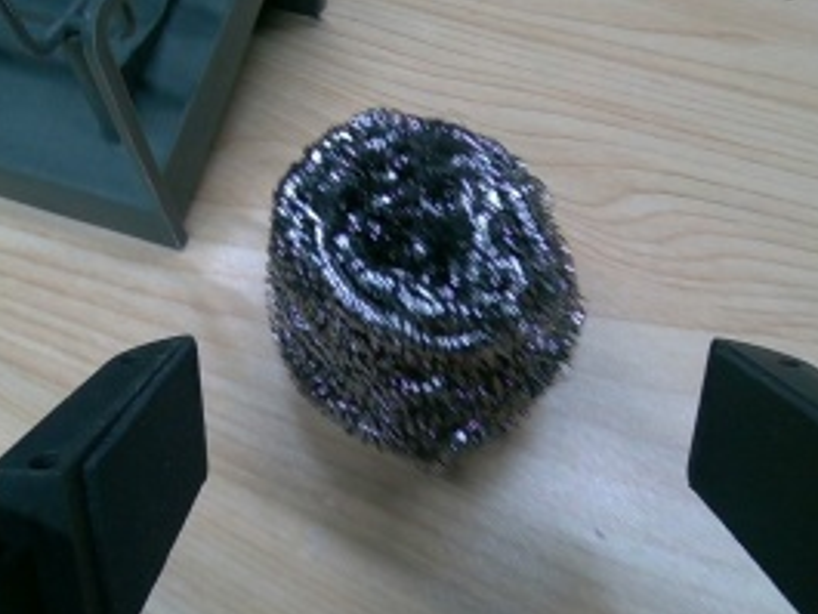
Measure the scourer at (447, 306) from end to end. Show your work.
Physical span: about 5.8 cm
Edges: (285, 177), (548, 387)
Span in the image = sqrt((548 - 285)^2 + (387 - 177)^2) = 337 px
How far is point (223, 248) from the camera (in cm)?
16.3
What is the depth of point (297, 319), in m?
0.116
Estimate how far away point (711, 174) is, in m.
0.170
